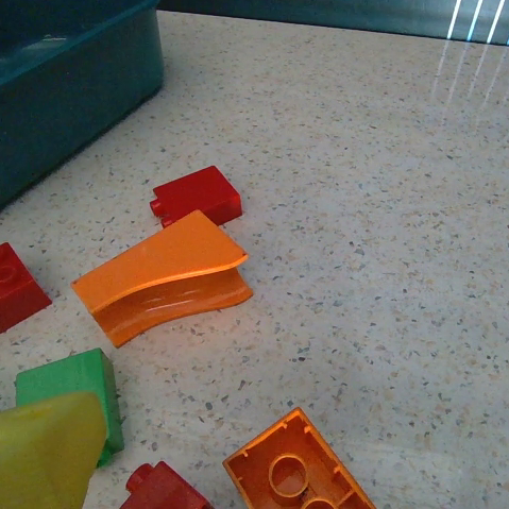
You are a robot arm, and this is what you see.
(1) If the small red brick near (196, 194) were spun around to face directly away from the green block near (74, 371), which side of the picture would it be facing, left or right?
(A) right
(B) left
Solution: (A)
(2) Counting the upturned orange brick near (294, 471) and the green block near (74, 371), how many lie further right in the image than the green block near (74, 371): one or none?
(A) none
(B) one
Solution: (B)
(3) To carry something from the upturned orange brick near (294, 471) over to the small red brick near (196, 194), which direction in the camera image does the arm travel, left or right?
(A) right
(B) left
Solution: (B)
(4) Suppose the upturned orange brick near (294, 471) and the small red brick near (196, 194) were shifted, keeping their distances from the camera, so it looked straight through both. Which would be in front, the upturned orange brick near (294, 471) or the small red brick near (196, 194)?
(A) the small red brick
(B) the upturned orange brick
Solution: (B)
